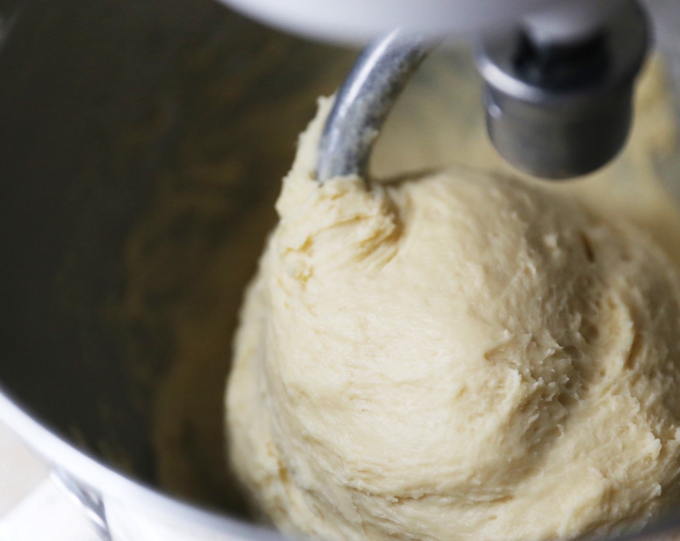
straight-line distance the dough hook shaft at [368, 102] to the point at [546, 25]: 4.1 inches.
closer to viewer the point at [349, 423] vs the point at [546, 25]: The point at [546, 25].
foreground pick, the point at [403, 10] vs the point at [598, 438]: The point at [403, 10].
